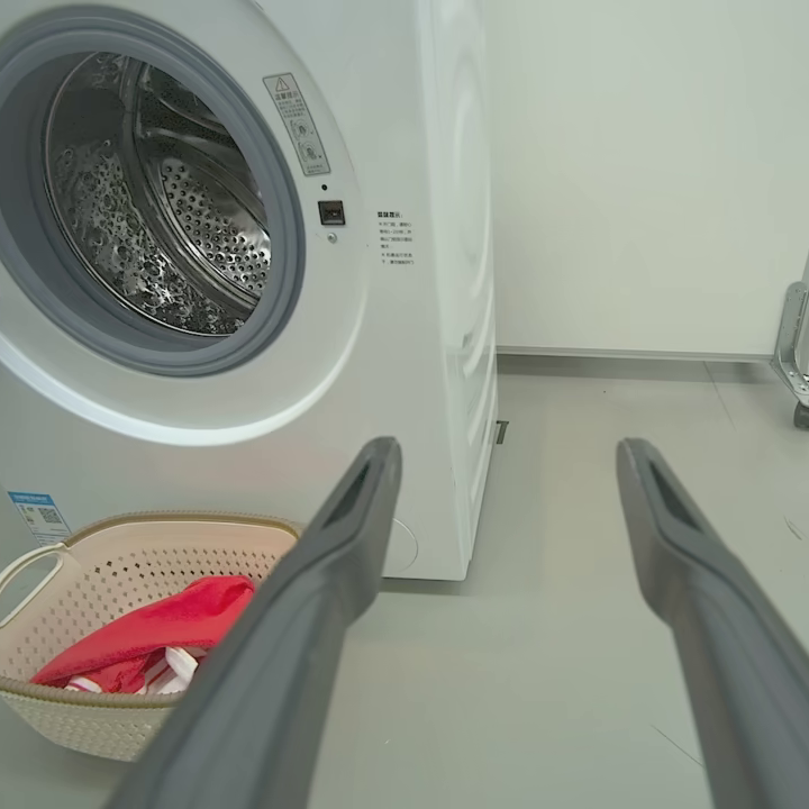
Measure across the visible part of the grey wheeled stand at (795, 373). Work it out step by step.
True span ~ 26.5 cm
Opposite edges: (785, 295), (803, 428)
Span in pixels = sqrt((803 - 785)**2 + (428 - 295)**2) = 134 px
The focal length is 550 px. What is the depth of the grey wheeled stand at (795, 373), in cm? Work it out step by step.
Distance from the camera = focal length * true span / span in pixels = 550 * 26.5 / 134 = 108.8 cm
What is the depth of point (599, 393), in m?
1.15
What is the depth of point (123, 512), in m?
0.66
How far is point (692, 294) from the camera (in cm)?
108.5
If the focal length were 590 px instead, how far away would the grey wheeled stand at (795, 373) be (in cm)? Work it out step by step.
Distance from the camera = focal length * true span / span in pixels = 590 * 26.5 / 134 = 116.7 cm
